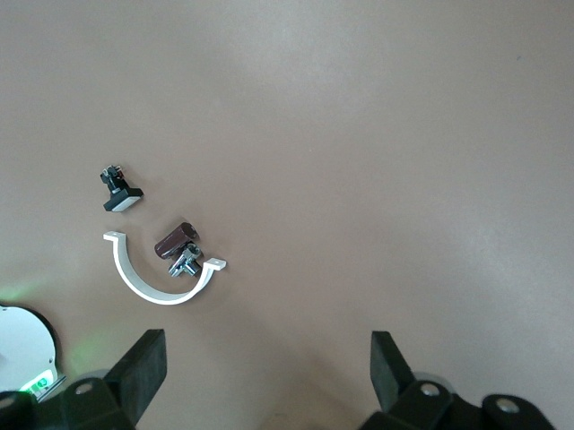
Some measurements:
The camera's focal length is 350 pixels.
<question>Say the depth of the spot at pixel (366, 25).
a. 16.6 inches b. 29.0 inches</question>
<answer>a</answer>
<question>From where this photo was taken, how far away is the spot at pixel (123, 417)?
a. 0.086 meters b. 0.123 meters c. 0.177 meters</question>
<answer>a</answer>
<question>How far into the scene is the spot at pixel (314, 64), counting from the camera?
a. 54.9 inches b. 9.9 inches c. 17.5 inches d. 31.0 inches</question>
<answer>c</answer>
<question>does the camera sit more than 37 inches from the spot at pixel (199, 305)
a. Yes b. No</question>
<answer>b</answer>
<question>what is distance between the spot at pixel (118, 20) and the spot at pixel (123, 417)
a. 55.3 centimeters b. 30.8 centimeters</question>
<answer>a</answer>
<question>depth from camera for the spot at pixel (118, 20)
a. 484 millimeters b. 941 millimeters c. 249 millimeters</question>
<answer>a</answer>
